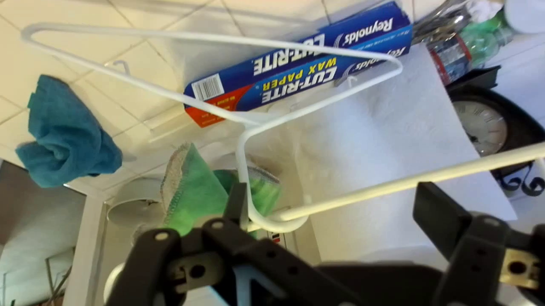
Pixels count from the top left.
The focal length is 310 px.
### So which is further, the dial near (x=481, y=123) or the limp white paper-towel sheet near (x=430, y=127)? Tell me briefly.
The more distant is the dial.

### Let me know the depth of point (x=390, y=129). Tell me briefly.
I'd say 17.6 inches.

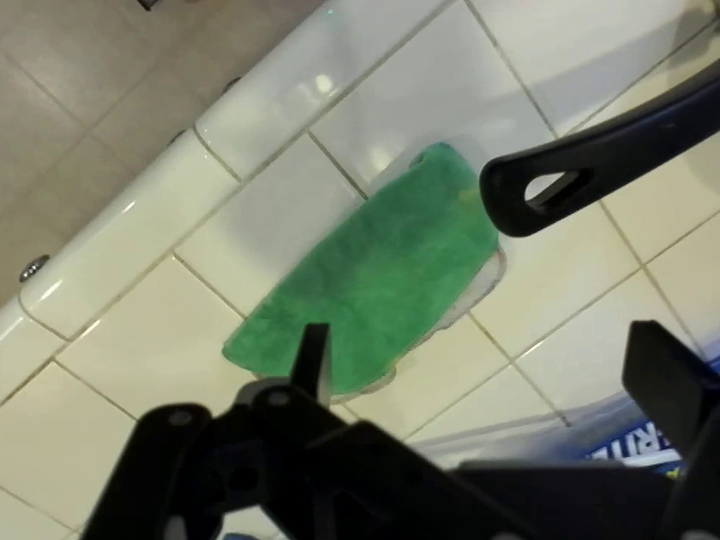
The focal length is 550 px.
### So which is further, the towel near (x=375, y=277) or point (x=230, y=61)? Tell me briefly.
The more distant is point (x=230, y=61).

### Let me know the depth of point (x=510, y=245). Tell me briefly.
I'd say 14.2 inches.

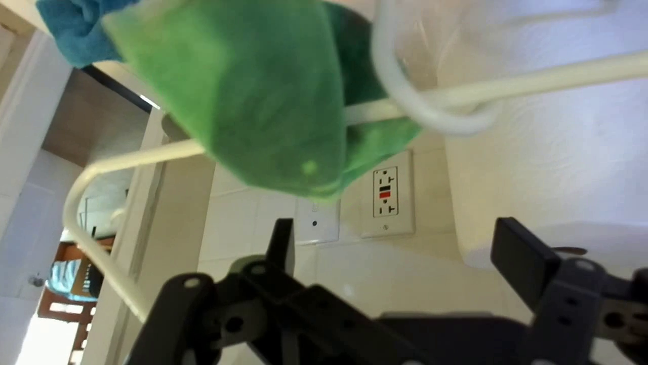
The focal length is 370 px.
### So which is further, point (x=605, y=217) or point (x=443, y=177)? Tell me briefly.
The more distant is point (x=443, y=177).

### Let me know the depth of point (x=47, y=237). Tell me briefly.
I'd say 109.1 inches.

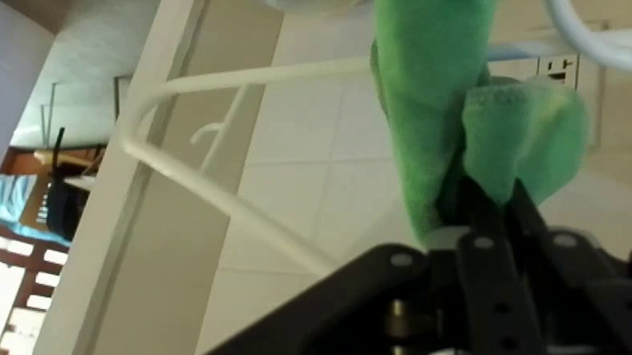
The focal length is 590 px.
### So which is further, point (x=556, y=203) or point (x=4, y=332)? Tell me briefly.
The more distant is point (x=4, y=332).

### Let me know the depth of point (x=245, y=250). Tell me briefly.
I'd say 24.3 inches.

